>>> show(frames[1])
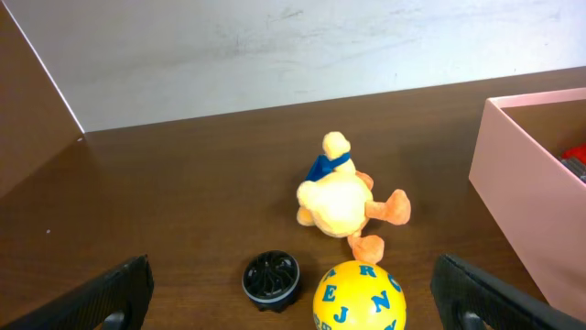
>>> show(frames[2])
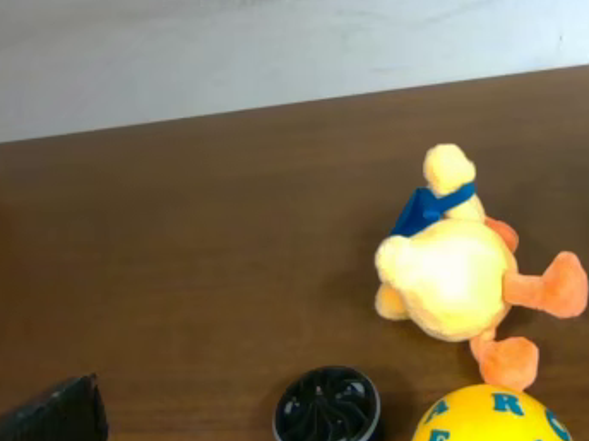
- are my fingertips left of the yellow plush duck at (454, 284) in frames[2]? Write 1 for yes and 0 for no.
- 1
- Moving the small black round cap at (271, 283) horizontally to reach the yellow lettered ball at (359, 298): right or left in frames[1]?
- right
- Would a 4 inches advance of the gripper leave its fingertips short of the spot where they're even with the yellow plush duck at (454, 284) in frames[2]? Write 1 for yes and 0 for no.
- 1
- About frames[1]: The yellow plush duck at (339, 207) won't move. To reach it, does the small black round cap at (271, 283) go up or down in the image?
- up
